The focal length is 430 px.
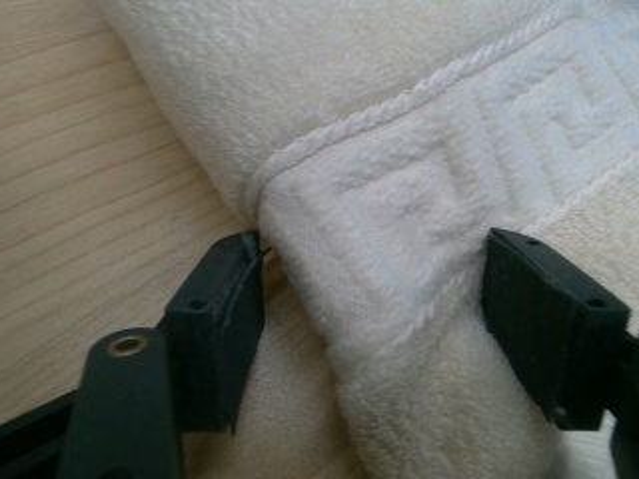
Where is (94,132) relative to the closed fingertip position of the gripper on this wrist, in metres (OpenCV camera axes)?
(-0.075, -0.036, 0.008)

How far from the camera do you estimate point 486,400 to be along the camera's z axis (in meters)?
0.08

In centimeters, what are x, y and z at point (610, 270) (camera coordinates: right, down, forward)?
(6.7, 0.7, 9.7)

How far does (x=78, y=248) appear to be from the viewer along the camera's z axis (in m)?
0.10

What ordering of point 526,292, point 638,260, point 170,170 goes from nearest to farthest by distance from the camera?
point 526,292 < point 638,260 < point 170,170

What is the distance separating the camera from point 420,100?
3.77 inches

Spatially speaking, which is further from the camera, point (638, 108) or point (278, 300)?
point (638, 108)

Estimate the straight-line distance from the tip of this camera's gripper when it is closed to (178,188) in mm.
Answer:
54

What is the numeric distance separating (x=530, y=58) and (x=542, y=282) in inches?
2.69

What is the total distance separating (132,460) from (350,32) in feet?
0.30

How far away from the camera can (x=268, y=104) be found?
0.295 ft

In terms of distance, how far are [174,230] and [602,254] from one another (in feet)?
0.34

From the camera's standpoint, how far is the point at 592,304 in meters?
0.07

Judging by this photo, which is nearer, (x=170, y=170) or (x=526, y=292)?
(x=526, y=292)

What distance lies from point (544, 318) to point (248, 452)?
66 millimetres

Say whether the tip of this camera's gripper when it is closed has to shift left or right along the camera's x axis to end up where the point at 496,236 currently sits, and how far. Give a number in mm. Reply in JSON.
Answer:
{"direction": "right", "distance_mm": 25}

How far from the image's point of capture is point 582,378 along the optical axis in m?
0.07

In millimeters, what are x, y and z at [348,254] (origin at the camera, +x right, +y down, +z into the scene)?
(6, 3, 85)

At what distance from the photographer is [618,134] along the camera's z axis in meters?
0.12

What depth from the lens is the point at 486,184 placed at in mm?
97

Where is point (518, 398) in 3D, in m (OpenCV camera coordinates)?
(0.038, 0.031, 0.082)

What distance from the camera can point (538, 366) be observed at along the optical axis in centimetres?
7.6

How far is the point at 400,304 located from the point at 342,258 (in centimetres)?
1.4

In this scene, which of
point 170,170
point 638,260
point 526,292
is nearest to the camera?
point 526,292

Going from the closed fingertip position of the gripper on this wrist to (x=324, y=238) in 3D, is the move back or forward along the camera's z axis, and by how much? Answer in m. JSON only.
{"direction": "back", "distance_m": 0.027}

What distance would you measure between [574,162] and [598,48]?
0.04 metres
